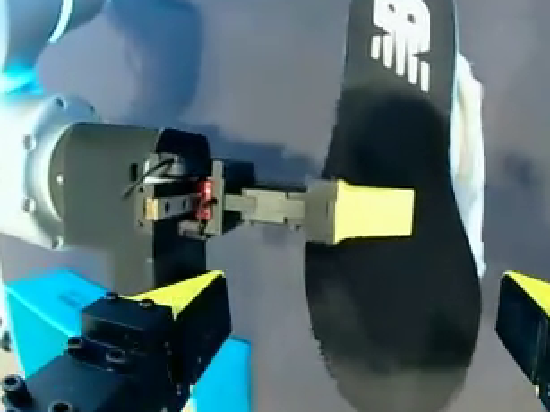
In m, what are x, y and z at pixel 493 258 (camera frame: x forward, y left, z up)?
(0.353, -0.226, -0.065)

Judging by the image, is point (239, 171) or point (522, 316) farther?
point (239, 171)

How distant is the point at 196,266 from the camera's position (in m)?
0.202

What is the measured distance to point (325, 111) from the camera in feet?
1.323

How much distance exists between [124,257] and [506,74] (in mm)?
384

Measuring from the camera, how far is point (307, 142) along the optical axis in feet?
1.360

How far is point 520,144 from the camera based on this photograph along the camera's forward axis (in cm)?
33.0

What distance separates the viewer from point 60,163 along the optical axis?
18.1cm

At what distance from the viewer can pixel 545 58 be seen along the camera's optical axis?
12.06 inches

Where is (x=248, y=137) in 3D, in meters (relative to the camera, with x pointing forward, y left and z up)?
(0.440, 0.032, 0.079)

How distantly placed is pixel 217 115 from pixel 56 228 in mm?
294

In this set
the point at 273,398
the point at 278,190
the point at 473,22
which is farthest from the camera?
the point at 273,398

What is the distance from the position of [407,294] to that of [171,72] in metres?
0.424

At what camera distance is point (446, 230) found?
16.6 centimetres

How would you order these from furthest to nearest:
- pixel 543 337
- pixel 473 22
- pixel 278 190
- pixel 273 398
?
pixel 273 398, pixel 473 22, pixel 278 190, pixel 543 337

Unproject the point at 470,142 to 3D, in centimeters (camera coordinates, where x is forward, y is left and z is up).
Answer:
(27.7, -15.8, 4.9)

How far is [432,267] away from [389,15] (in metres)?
0.131

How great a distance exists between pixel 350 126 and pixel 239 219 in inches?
2.71

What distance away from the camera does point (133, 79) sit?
0.501 m

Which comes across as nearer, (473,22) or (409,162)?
(409,162)

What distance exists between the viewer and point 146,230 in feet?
0.547

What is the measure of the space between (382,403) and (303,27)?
384mm

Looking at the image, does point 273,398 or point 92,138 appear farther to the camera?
point 273,398
